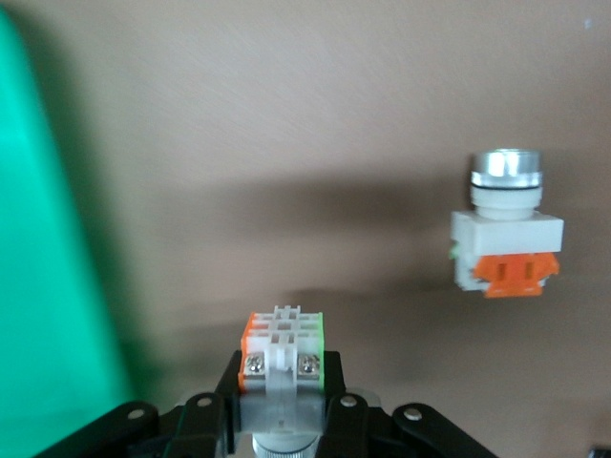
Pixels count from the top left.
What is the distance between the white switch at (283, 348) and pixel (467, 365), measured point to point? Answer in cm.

13.3

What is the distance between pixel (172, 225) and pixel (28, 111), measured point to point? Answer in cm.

7.4

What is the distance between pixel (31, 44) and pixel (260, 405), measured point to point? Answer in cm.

18.4

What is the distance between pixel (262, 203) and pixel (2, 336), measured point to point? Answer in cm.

16.6

